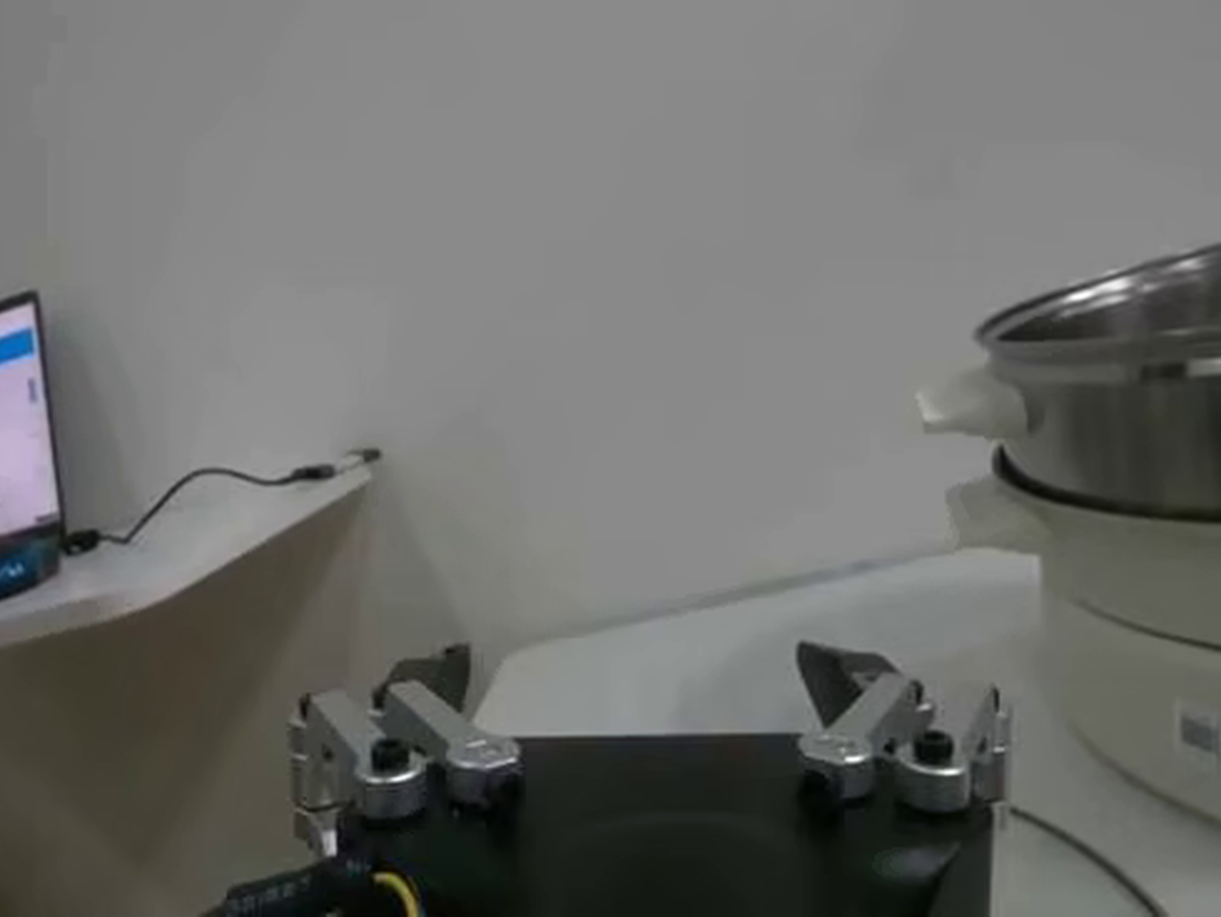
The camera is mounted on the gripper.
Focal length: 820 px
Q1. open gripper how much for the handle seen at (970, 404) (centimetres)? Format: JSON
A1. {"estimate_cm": 4.8}

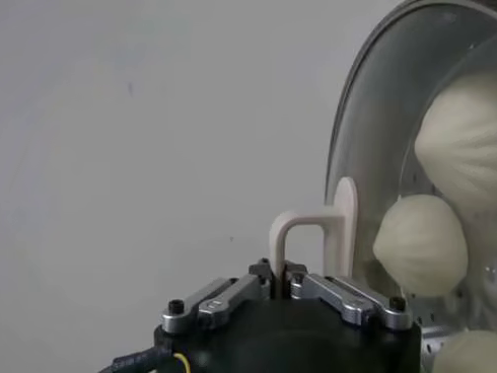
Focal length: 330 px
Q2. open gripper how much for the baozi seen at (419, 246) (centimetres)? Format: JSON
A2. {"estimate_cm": 6.2}

